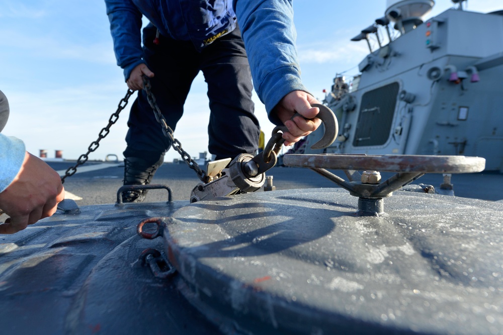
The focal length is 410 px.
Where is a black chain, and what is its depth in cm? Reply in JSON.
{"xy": [170, 133], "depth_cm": 147.8}
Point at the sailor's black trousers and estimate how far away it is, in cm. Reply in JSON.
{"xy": [176, 88], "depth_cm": 182.6}
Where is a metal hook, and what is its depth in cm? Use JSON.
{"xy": [326, 122], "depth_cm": 97.5}
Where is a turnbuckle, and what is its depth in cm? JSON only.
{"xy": [260, 163], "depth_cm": 113.4}
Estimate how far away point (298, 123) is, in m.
1.02
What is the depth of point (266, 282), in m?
0.64
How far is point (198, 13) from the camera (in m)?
1.48
